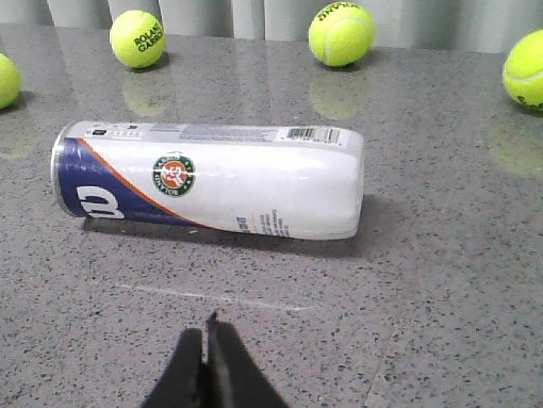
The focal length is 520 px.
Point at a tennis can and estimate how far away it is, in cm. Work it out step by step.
Position in the image: (214, 181)
Edge pixels: (51, 178), (362, 184)
Size in the image = √((362 - 51)² + (184 - 178)²) = 311 px
Physical size ≈ 21.2 cm
Depth = focal length × physical size / size in the image = 520 × 21.2 / 311 = 35.4 cm
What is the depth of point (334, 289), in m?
0.322
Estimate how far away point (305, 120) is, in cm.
49.9
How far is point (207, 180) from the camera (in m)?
0.342
